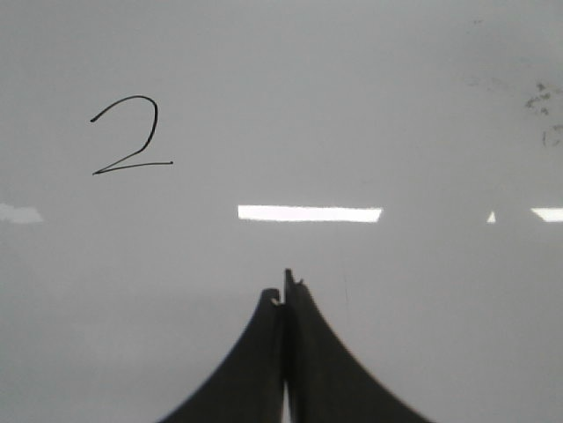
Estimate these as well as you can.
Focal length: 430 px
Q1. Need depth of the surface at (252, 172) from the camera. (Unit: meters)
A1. It's roughly 0.374 m from the lens.

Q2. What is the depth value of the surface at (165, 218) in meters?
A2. It's roughly 0.369 m from the lens.

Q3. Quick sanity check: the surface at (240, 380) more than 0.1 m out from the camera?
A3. No.

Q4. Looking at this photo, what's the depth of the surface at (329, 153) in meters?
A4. 0.376 m from the camera.

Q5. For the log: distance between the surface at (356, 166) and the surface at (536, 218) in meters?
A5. The distance is about 0.157 m.

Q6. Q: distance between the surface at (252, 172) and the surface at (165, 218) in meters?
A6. Estimated: 0.083 m.

